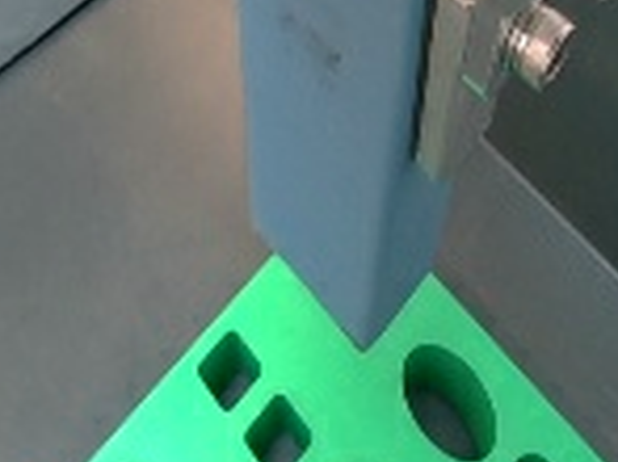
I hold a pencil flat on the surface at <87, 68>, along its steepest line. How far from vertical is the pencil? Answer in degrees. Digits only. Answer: 90
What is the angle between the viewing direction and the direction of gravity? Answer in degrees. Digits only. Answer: 28
